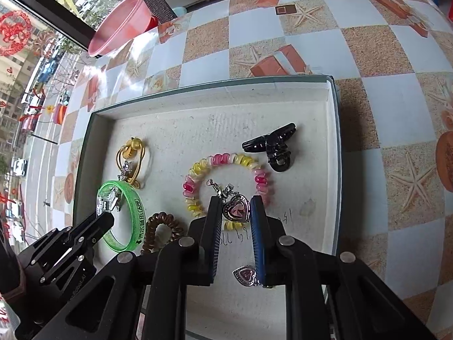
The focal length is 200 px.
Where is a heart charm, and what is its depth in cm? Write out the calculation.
Location: (237, 210)
Edge pixels: (235, 221), (237, 194)
Size in the image = √((237 − 235)² + (221 − 194)²) = 27 px
Real size ≈ 1.8 cm
Depth = focal length × real size / size in the image = 200 × 1.8 / 27 = 13.3 cm
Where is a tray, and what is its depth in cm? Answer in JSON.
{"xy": [185, 125], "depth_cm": 19.9}
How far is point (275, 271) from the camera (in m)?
0.07
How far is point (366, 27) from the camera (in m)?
0.15
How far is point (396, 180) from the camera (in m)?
0.12
